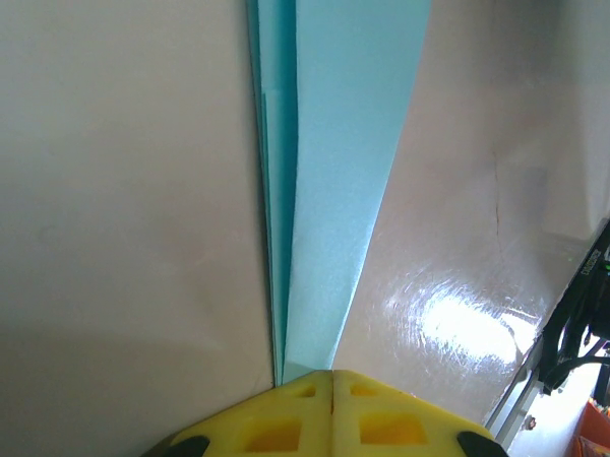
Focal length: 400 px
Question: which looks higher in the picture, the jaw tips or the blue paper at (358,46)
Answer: The blue paper at (358,46)

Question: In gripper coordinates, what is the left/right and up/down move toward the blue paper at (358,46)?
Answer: Right: 0.5 cm / up: 7.3 cm

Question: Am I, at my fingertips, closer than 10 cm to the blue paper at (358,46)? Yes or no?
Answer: Yes

